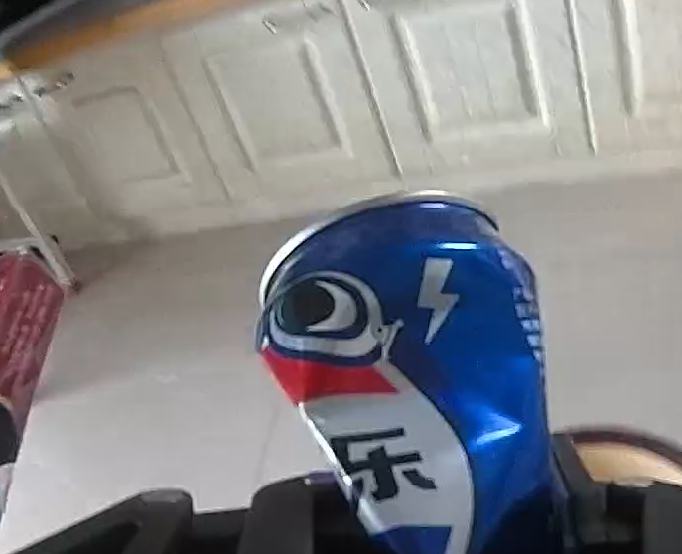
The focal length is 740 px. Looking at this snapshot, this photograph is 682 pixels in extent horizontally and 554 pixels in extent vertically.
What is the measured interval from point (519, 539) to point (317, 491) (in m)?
0.030

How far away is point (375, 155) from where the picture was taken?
1291mm

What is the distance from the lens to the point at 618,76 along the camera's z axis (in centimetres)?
106.9

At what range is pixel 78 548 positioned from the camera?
8.5 centimetres

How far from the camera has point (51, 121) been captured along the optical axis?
4.590 ft

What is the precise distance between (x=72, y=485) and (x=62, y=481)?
3.4 cm

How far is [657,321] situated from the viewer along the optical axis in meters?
0.954

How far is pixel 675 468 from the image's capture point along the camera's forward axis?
536 millimetres

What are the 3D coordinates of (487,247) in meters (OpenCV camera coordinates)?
(0.023, -0.005, 0.113)

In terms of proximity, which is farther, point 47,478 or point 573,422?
point 47,478

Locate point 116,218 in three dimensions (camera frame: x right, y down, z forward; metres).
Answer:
(-0.492, -0.123, 1.558)

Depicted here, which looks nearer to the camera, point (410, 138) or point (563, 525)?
point (563, 525)

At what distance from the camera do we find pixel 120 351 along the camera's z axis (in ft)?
4.370

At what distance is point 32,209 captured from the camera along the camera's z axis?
151.4 centimetres

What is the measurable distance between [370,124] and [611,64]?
0.416 m

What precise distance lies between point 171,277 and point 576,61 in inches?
33.93

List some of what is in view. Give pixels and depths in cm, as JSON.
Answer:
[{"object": "dented blue Pepsi can", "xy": [414, 383], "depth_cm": 10.5}]

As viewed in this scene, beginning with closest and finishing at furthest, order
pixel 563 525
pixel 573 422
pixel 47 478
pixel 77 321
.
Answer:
pixel 563 525
pixel 573 422
pixel 47 478
pixel 77 321
